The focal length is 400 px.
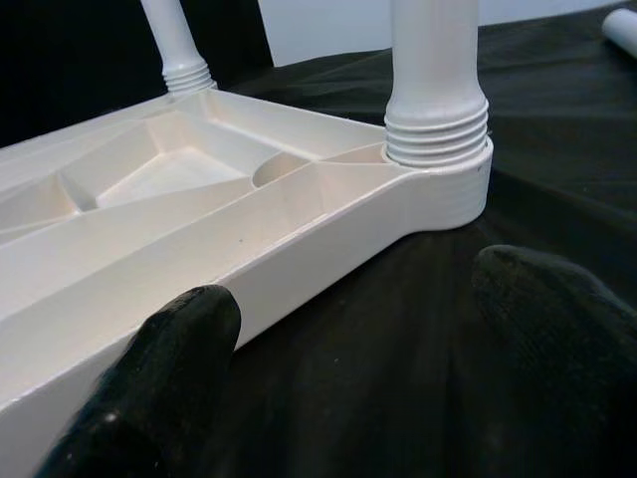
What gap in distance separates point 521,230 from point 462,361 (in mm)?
88

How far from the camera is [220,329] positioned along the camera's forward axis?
0.087 meters

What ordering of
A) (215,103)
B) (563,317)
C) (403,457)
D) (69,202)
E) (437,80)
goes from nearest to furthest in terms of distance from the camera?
1. (563,317)
2. (403,457)
3. (437,80)
4. (69,202)
5. (215,103)

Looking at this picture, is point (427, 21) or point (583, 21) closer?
point (427, 21)

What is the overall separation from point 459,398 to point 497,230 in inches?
3.91

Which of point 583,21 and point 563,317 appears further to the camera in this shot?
point 583,21

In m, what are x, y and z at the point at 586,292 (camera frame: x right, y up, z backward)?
(0.046, -0.010, -0.069)

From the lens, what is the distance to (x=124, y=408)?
5.9cm

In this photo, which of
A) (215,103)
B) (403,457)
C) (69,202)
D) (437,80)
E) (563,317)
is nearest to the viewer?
(563,317)

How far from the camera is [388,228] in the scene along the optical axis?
0.619 feet

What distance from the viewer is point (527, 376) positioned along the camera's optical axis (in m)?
0.079

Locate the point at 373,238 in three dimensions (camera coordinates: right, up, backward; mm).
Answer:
(25, -2, -184)

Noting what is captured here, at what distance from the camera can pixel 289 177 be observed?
208 mm

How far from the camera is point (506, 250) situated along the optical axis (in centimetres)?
9.5

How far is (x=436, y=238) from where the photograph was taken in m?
0.199

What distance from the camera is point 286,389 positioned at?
0.473ft

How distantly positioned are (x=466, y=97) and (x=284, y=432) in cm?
15.3

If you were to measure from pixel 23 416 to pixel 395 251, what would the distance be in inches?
5.99

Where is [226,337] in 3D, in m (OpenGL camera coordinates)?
(-0.021, -0.023, -0.090)

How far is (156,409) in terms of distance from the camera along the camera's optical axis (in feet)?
0.205

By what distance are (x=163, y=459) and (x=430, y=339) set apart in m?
0.111

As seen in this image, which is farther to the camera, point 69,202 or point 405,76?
point 69,202

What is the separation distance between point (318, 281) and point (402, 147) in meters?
0.074
